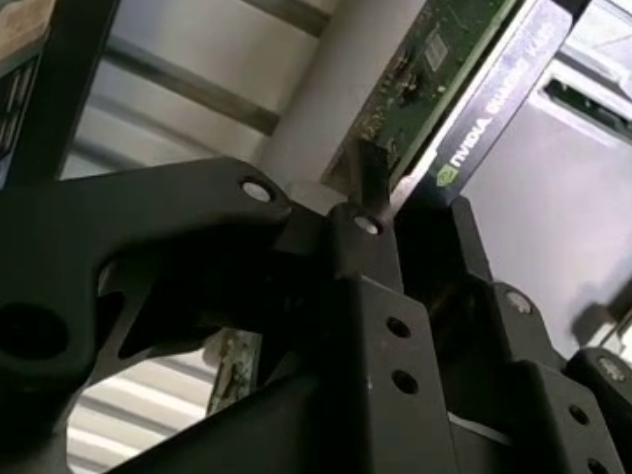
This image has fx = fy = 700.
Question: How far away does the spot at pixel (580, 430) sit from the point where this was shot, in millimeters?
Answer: 86 millimeters

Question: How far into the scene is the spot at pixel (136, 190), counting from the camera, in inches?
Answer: 3.8 inches

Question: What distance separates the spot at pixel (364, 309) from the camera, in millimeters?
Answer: 91 millimeters

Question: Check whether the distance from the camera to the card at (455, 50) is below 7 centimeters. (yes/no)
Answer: no

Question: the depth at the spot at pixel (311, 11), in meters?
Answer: 0.224 meters

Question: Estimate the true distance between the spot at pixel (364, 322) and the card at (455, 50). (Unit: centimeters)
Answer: 6.7 centimeters

